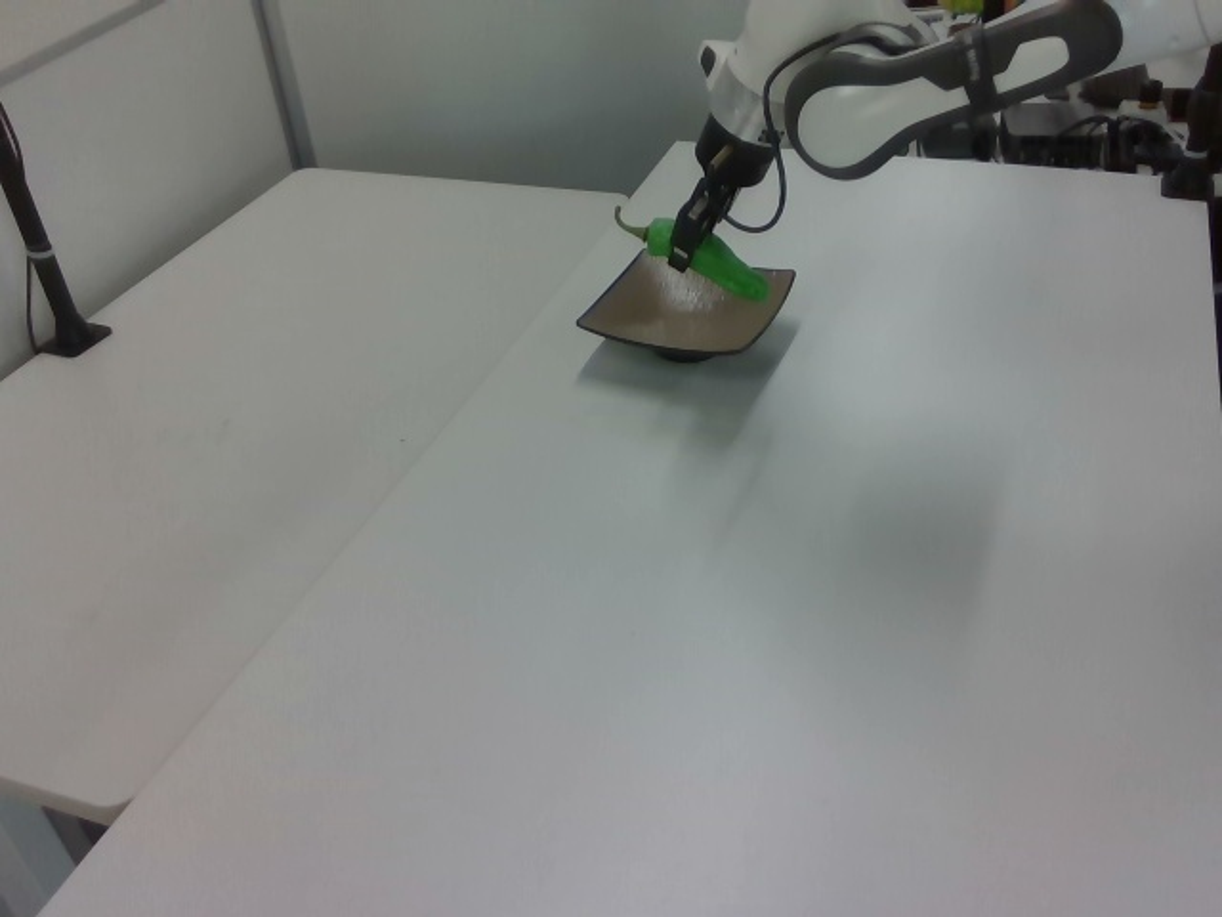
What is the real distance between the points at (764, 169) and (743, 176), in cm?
2.3
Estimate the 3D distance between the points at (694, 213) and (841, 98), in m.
0.234
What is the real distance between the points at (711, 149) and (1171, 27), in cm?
41.1
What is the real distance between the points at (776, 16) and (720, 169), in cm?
16.2
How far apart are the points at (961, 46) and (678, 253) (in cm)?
39.5
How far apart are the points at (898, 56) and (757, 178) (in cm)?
20.4
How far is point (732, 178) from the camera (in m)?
1.121
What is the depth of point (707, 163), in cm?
112.4
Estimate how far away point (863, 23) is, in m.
0.990
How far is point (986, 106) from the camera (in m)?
0.896
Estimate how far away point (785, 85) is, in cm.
103.6
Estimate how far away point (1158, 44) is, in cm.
86.0
